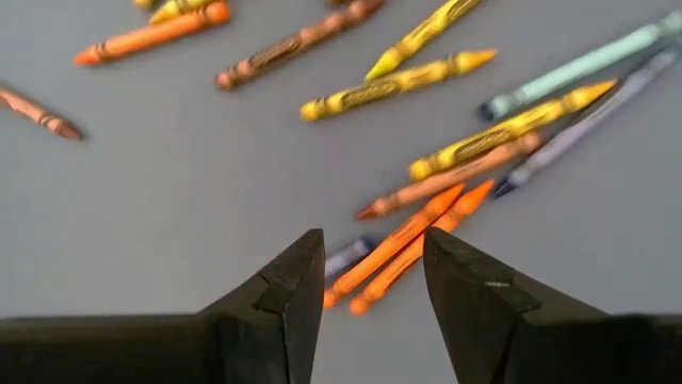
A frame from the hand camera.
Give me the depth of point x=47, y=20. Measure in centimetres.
about 19.3 centimetres
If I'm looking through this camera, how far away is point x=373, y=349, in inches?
about 7.1 inches
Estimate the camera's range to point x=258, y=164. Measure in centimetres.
about 18.1 centimetres
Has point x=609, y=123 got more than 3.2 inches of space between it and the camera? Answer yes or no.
yes
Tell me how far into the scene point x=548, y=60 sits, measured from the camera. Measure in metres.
about 0.152 metres
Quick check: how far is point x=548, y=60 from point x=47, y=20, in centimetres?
about 26.3 centimetres
